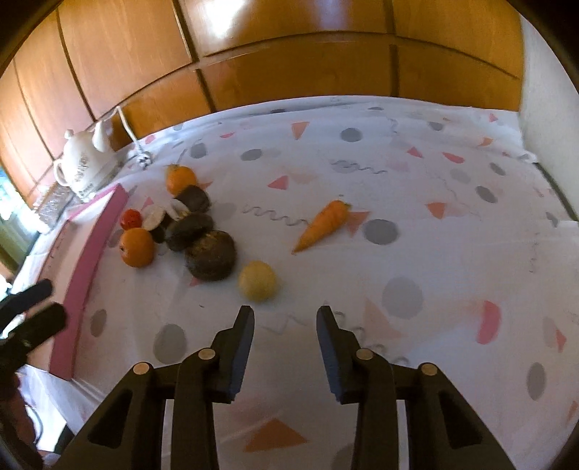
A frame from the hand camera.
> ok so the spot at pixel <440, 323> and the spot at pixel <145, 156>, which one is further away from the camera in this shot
the spot at pixel <145, 156>
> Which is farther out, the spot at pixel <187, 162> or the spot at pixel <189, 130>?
the spot at pixel <189, 130>
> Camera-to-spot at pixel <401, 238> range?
approx. 160 mm
